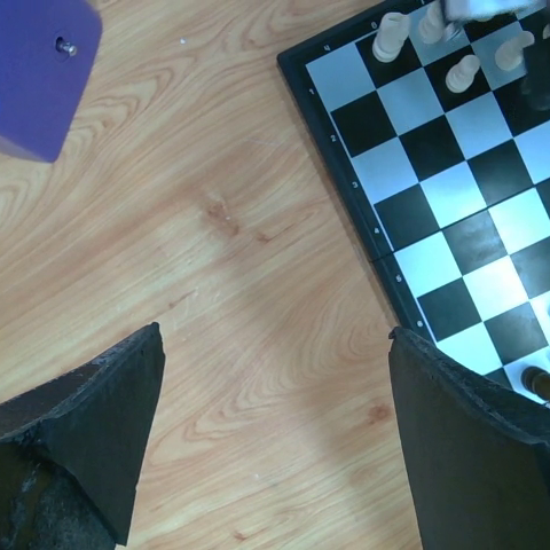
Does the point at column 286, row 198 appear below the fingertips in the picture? nope
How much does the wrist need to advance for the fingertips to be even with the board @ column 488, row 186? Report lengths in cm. 15.8 centimetres
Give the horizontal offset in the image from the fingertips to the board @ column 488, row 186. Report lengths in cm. right 13.0 centimetres
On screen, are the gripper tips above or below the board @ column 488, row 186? below
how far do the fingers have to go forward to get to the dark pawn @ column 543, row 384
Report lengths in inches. 2.2 inches
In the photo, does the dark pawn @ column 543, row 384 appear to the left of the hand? nope
